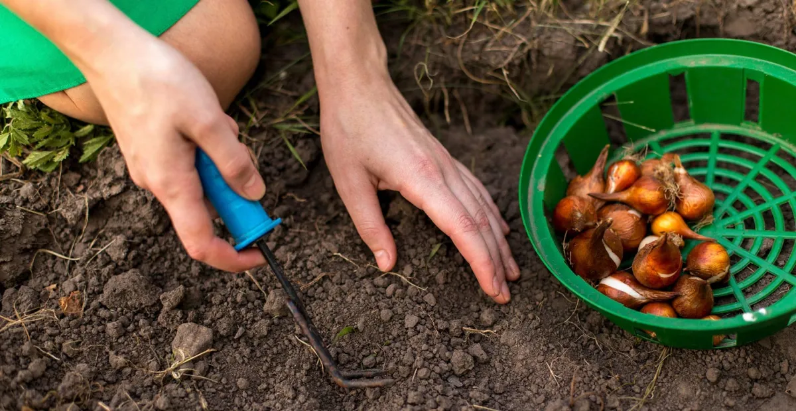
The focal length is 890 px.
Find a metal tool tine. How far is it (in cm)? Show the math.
Location: (316, 336)
Edge pixels: (257, 242), (362, 387)
Size in the image = √((362 - 257)² + (387 - 242)²) = 179 px
True size ≈ 11.6 cm
Distance = focal length · true size / size in the image = 890 · 11.6 / 179 = 57.7 cm
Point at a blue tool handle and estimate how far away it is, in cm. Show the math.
Location: (233, 206)
Edge pixels: (196, 148), (260, 238)
Size in the image = √((260 - 196)² + (238 - 148)²) = 110 px
True size ≈ 6.4 cm
Distance = focal length · true size / size in the image = 890 · 6.4 / 110 = 51.8 cm
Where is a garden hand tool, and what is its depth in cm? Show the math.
Location: (255, 234)
Edge pixels: (198, 148), (361, 387)
Size in the image = √((361 - 198)² + (387 - 148)²) = 289 px
True size ≈ 17.0 cm
Distance = focal length · true size / size in the image = 890 · 17.0 / 289 = 52.4 cm
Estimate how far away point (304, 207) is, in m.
0.696
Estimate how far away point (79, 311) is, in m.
0.621
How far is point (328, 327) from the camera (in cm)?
62.3
